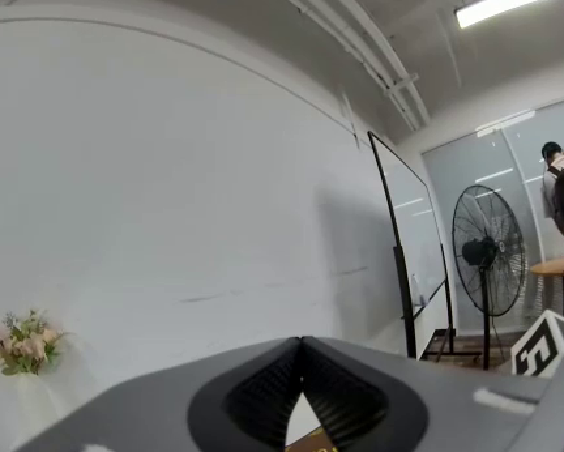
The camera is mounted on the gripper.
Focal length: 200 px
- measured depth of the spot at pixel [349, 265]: 38.4 in.
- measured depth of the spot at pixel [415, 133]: 89.6 in.
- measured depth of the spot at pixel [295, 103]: 42.9 in.
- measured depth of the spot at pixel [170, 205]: 20.7 in.
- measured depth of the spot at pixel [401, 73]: 56.4 in.
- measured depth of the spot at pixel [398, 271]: 27.7 in.
